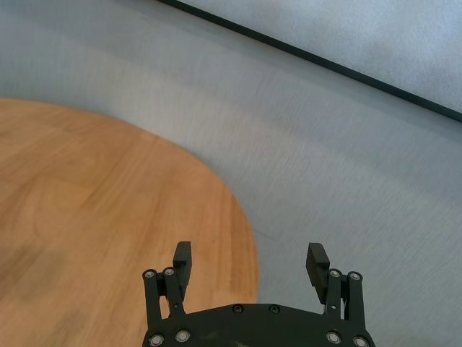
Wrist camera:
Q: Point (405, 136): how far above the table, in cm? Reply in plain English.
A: Measured up from the table, point (405, 136) is at 18.6 centimetres.
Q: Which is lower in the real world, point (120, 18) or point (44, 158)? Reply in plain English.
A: Of point (120, 18) and point (44, 158), point (44, 158) is lower.
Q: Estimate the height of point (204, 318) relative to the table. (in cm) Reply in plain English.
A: Relative to the table, the height of point (204, 318) is 15.7 centimetres.
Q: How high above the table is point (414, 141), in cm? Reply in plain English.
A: Point (414, 141) is 18.3 centimetres above the table.
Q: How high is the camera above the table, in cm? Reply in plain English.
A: The lens's height over the table is 25.3 centimetres.
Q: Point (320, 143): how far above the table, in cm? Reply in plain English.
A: Relative to the table, the height of point (320, 143) is 11.7 centimetres.
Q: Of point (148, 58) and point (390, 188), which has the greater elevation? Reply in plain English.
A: The one that's higher is point (148, 58).
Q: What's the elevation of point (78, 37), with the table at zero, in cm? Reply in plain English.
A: Measured up from the table, point (78, 37) is at 12.8 centimetres.
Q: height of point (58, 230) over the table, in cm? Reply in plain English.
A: Relative to the table, the height of point (58, 230) is 0.0 centimetres.
